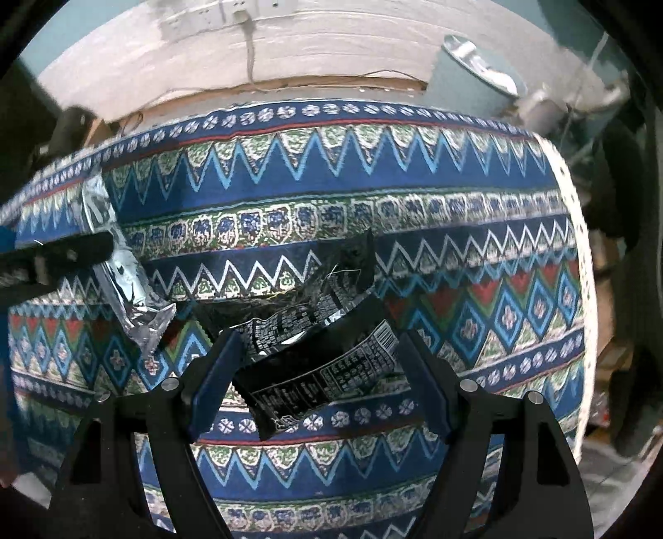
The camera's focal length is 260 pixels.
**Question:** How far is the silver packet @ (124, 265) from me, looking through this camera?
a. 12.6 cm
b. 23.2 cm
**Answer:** a

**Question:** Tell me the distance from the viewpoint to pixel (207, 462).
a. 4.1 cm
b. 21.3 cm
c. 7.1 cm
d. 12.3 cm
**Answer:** d

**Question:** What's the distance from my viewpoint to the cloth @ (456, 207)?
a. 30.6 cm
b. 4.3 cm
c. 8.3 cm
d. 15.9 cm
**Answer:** d

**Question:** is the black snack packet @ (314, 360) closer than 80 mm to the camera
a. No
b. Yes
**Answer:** a

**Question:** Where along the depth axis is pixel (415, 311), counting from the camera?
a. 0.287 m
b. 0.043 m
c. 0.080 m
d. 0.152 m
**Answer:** d

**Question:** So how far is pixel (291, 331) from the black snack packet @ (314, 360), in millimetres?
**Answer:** 17 mm

